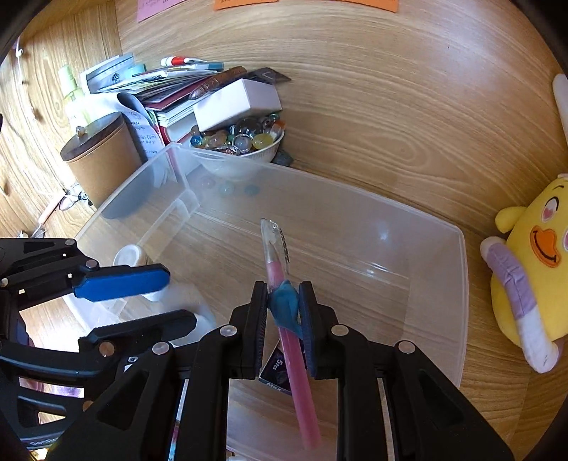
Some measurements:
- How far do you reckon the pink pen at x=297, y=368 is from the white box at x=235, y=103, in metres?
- ~0.216 metres
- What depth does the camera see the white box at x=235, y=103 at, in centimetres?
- 17.8 centimetres.
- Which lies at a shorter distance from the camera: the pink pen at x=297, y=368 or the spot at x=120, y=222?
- The pink pen at x=297, y=368 is closest.
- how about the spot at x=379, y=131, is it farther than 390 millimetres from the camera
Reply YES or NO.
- NO
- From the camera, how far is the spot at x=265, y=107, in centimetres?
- 19.9 centimetres.
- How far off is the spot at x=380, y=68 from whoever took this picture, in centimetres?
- 14.9 centimetres.
